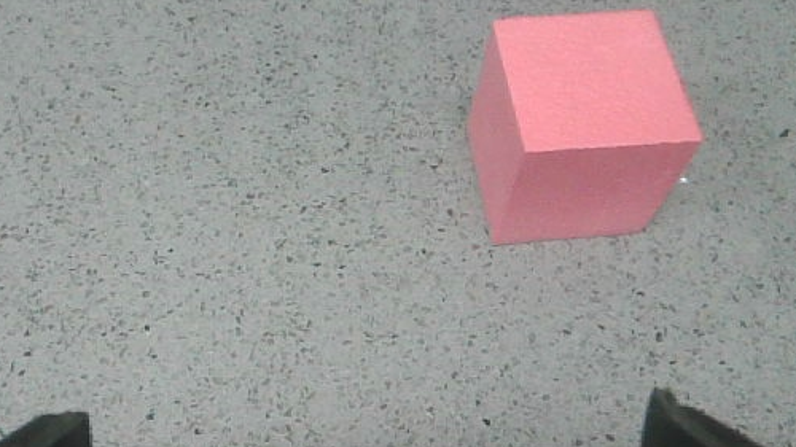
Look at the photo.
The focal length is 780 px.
What's the depth of the pink-red cube near (581, 124) in this frame?
A) 26 cm
B) 55 cm
Answer: A
To pick up the pink-red cube near (581, 124), how wide is it across?
A) 16 cm
B) 8 cm
Answer: B
